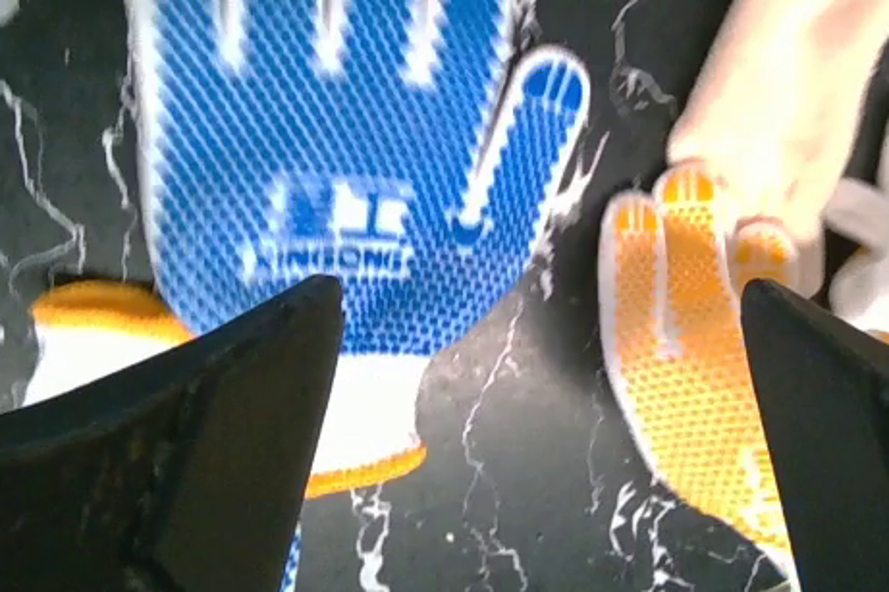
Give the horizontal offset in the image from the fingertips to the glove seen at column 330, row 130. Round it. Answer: 6 centimetres left.
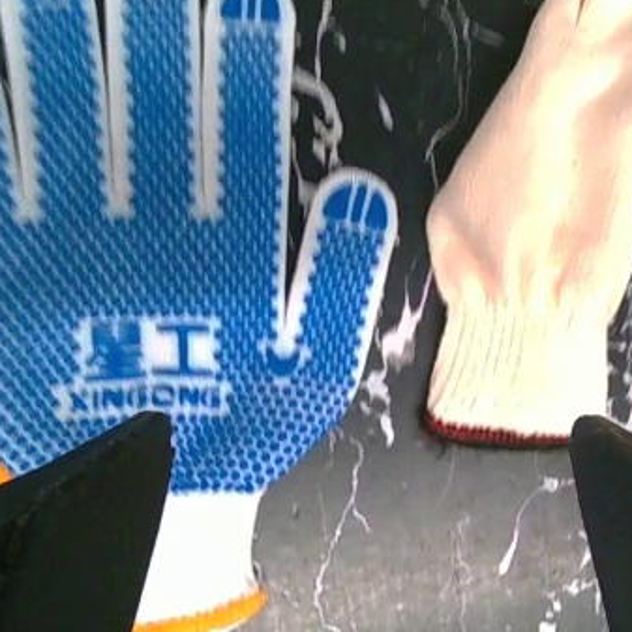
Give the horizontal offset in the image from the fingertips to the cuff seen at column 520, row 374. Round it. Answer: 5 centimetres right.
